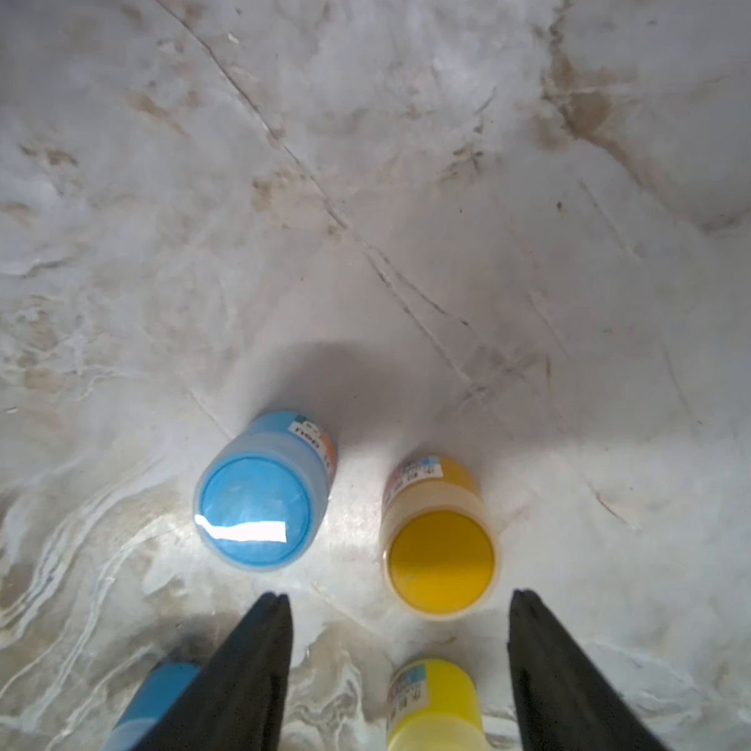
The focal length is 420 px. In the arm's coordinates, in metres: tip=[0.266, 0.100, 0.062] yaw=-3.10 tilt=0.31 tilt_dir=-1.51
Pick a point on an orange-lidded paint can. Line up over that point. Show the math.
Orange-lidded paint can: pixel (439, 559)
Where the gripper would land: (404, 561)
Error right in the picture ≈ 0.010 m
Error up in the picture ≈ 0.001 m
Picture right, in the arm's axes = (cos(yaw), sin(yaw)) = (cos(-3.10), sin(-3.10)) = (-0.999, -0.042)
Picture up, in the arm's axes = (-sin(yaw), cos(yaw)) = (0.042, -0.999)
Move = error right × picture right + error up × picture up = 0.010 × (-0.999, -0.042) + 0.001 × (0.042, -0.999) = (-0.010, -0.001) m
Goal = tip + move = (0.266, 0.100) + (-0.010, -0.001) = (0.256, 0.099) m
Length of the move = √((-0.010)² + (-0.001)²) = 0.010 m
Lined up before the move (within 0.02 m)? 0.010 < 0.02, so yes
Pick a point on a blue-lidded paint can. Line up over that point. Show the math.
Blue-lidded paint can: pixel (256, 507)
Where the gripper would land: (404, 561)
Error right in the picture ≈ -0.038 m
Error up in the picture ≈ 0.016 m
Picture right, in the arm's axes = (cos(yaw), sin(yaw)) = (cos(-3.10), sin(-3.10)) = (-0.999, -0.042)
Picture up, in the arm's axes = (-sin(yaw), cos(yaw)) = (0.042, -0.999)
Move = error right × picture right + error up × picture up = -0.038 × (-0.999, -0.042) + 0.016 × (0.042, -0.999) = (0.039, -0.014) m
Goal = tip + move = (0.266, 0.100) + (0.039, -0.014) = (0.305, 0.086) m
Length of the move = √(0.039² + (-0.014)²) = 0.041 m
Lined up before the move (within 0.02 m)? 0.041 ≥ 0.02, so no
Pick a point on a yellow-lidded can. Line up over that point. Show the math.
Yellow-lidded can: pixel (432, 706)
Where the gripper would land: (404, 561)
Error right in the picture ≈ 0.010 m
Error up in the picture ≈ -0.058 m
Picture right, in the arm's axes = (cos(yaw), sin(yaw)) = (cos(-3.10), sin(-3.10)) = (-0.999, -0.042)
Picture up, in the arm's axes = (-sin(yaw), cos(yaw)) = (0.042, -0.999)
Move = error right × picture right + error up × picture up = 0.010 × (-0.999, -0.042) + (-0.058) × (0.042, -0.999) = (-0.012, 0.058) m
Goal = tip + move = (0.266, 0.100) + (-0.012, 0.058) = (0.254, 0.158) m
Length of the move = √((-0.012)² + 0.058²) = 0.059 m
Lined up before the move (within 0.02 m)? 0.059 ≥ 0.02, so no
